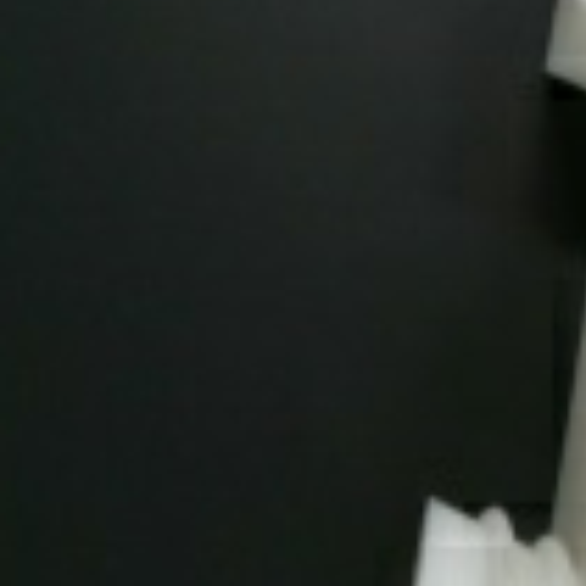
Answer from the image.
camera-to-surface at <438, 549> distance	13.4 cm
the surface at <80, 354> distance to camera	18.0 cm
sensor-to-surface at <337, 337> distance	17.4 cm
the surface at <159, 108> ↔ the surface at <80, 354> distance	3.1 cm
range to the surface at <125, 114>	18.1 cm
